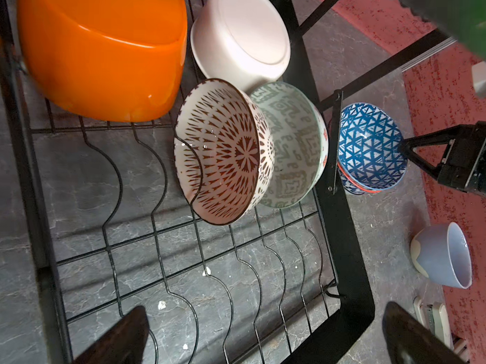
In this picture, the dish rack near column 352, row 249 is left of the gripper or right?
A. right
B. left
A. right
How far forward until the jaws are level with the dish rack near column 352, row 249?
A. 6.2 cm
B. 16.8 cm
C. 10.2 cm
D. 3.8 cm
B. 16.8 cm
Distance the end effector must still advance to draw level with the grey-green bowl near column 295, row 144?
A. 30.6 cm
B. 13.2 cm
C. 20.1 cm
C. 20.1 cm
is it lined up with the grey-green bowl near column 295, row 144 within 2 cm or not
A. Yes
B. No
B. No
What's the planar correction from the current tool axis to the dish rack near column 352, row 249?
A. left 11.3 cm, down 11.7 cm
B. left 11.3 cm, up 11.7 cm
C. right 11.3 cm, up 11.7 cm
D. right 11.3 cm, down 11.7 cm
D. right 11.3 cm, down 11.7 cm
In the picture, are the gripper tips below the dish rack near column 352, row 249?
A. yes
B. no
A. yes
